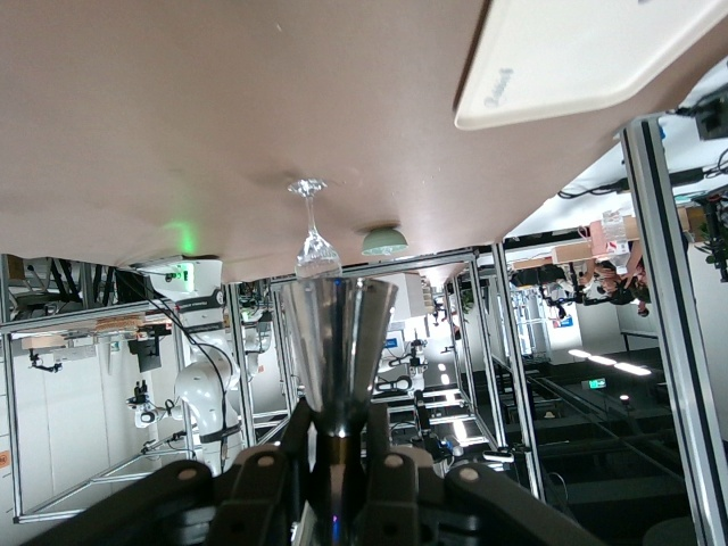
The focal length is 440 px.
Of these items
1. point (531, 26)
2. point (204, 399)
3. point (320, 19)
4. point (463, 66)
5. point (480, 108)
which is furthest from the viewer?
point (204, 399)

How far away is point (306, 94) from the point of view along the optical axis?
0.448m

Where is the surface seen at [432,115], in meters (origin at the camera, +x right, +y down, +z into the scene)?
(0.080, -0.199, 0.539)

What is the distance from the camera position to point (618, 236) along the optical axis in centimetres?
158.2

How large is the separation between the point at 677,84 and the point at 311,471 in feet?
2.133

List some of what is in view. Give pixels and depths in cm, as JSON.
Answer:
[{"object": "steel jigger", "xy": [339, 336], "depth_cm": 14.2}]

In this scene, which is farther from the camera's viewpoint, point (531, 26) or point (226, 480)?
point (531, 26)

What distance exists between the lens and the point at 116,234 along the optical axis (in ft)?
2.885

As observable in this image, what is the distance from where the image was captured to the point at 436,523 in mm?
107

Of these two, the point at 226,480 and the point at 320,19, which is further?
the point at 320,19

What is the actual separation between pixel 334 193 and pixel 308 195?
0.196 ft

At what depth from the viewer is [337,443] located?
14.0 cm

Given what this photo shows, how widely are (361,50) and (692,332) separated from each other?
580mm

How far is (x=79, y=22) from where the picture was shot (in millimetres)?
304

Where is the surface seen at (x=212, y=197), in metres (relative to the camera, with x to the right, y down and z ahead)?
(-0.258, -0.134, 0.730)

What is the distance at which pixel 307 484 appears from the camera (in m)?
0.141

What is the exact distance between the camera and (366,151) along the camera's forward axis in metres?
0.630

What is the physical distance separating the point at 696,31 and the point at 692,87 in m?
0.185
